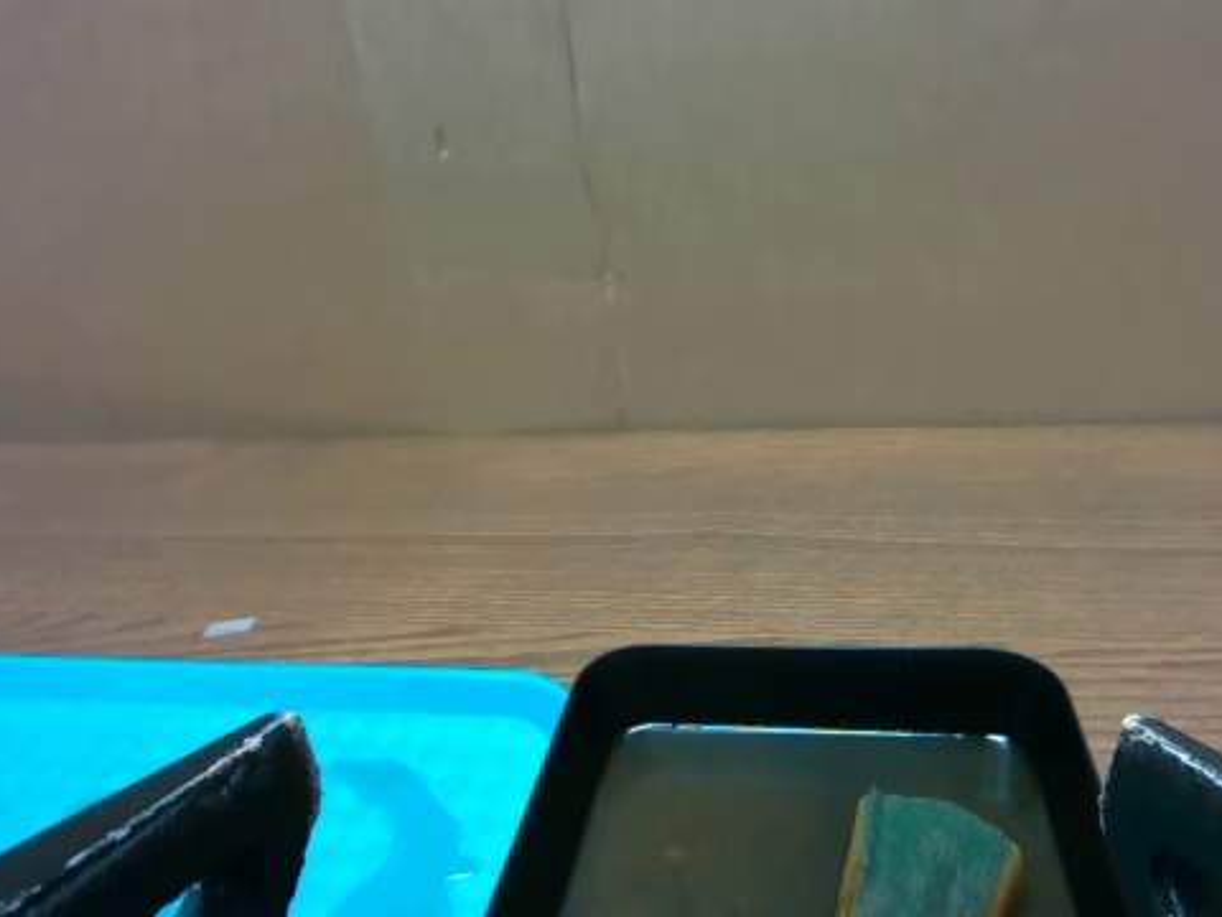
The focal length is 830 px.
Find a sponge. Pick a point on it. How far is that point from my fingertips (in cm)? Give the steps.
Where the fingertips would meet: pixel (703, 758), depth: about 9.5 cm
Sponge: pixel (935, 864), depth: about 24.9 cm
Ahead = object depth - fingertip depth = 24.9 - 9.5 = 15.4 cm
Right of the fingertips: about 7.0 cm
Down from the fingertips: about 8.9 cm
Straight-line distance = sqrt(ahead^2 + right^2 + down^2) = sqrt(15.4^2 + 7.0^2 + 8.9^2) = 19.1 cm
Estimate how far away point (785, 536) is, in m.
0.493
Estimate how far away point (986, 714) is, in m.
0.325
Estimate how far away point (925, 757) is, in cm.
32.4
